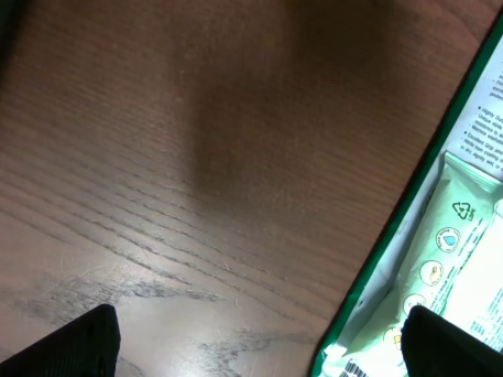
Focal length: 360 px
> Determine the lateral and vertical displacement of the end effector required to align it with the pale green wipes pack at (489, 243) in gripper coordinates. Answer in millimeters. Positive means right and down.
(120, 28)
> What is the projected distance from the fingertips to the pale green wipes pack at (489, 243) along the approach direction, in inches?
3.3
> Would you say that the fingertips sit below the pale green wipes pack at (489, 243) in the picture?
yes
